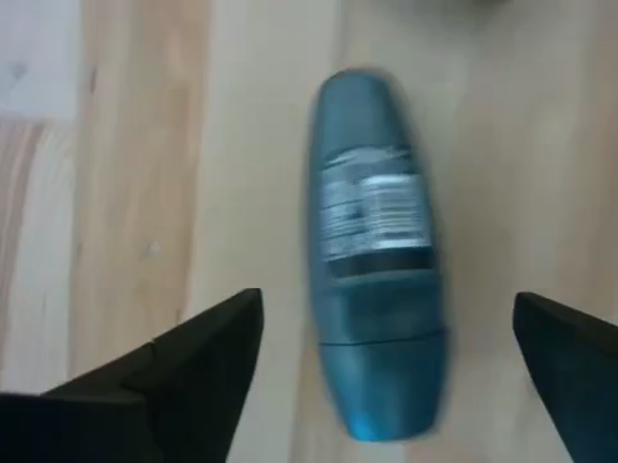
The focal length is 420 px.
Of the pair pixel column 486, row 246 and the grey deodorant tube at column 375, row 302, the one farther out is pixel column 486, row 246.
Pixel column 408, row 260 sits 5 inches from the camera.
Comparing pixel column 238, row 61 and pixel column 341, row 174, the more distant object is pixel column 238, row 61.
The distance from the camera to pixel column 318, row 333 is 5 inches.
